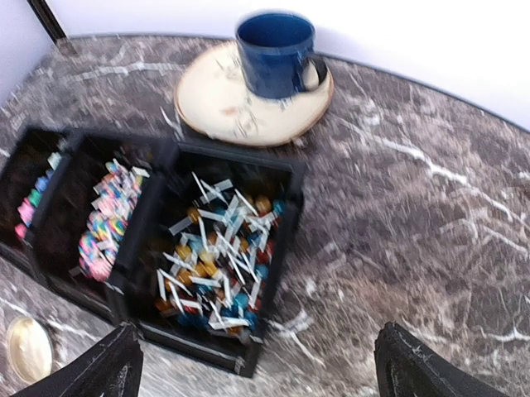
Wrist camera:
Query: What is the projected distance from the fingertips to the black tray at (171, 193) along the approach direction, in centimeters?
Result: 16.2 cm.
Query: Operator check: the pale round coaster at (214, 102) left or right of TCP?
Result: Left.
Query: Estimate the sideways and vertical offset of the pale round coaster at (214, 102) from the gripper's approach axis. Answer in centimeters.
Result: 5.7 cm to the left, 4.8 cm up.
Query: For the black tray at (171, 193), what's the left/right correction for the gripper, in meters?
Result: 0.077 m to the left.
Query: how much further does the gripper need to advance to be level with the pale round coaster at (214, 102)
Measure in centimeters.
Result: 30.5 cm.
